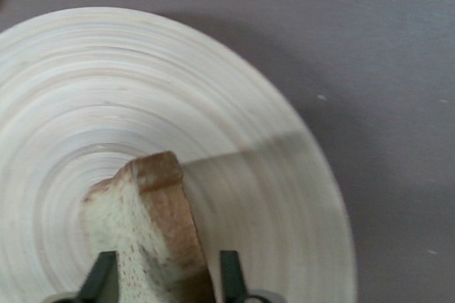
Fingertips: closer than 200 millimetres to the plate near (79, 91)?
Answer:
Yes
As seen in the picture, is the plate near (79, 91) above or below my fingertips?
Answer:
Above
